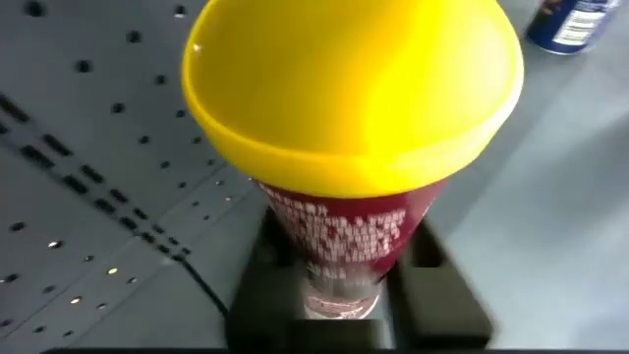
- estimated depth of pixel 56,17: 12.9 centimeters
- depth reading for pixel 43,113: 14.5 centimeters
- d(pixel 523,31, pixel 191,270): 42.5 centimeters
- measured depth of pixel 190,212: 25.0 centimeters
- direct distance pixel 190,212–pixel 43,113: 12.1 centimeters
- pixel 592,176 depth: 27.0 centimeters
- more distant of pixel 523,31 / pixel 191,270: pixel 523,31
